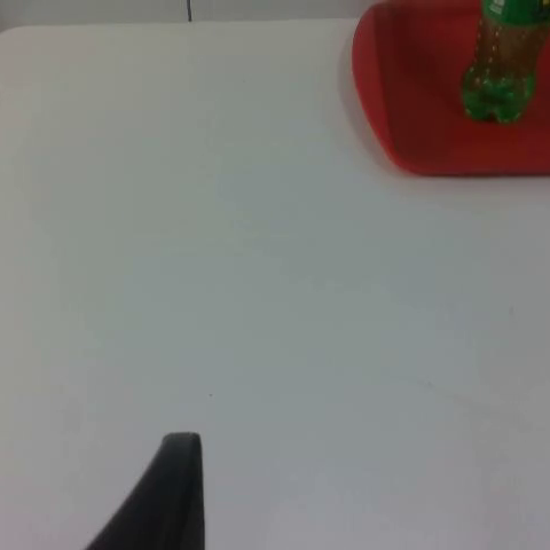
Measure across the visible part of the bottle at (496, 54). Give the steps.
True size ≈ 4.8 cm
Edge pixels: (475, 49), (535, 64)
Size in the image = sqrt((535 - 475)^2 + (64 - 49)^2) = 62 px
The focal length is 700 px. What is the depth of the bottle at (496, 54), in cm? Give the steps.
Distance = focal length * true size / size in the image = 700 * 4.8 / 62 = 54.2 cm
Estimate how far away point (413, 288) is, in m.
0.50
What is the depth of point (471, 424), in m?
0.43
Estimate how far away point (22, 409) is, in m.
0.46
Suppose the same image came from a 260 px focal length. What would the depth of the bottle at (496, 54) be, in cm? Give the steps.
Distance = focal length * true size / size in the image = 260 * 4.8 / 62 = 20.1 cm
